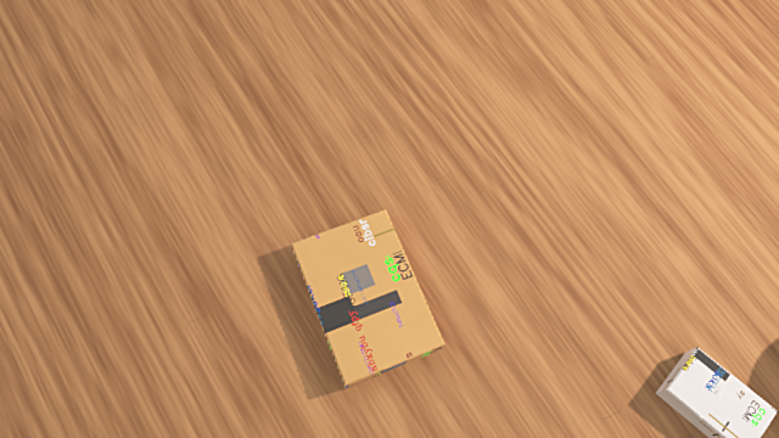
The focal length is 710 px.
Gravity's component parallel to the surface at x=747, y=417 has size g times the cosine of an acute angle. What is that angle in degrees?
90
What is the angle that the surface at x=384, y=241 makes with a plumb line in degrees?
90
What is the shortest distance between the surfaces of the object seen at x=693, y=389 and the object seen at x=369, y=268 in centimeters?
12.8
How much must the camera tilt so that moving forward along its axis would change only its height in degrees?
21
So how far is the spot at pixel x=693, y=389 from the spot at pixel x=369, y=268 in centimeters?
19.7
